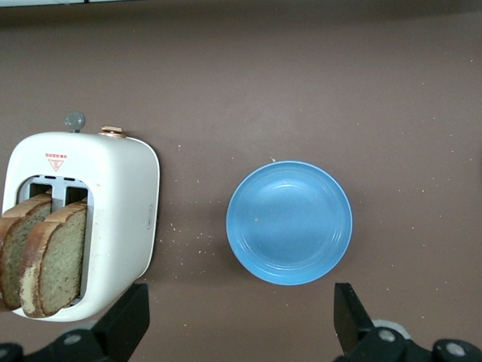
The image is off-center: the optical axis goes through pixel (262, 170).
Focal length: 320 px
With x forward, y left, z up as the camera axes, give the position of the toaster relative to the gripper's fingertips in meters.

0.193, 0.166, 0.066

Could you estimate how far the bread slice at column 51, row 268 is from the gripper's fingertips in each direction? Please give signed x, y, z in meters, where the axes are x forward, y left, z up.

0.144, 0.198, -0.034

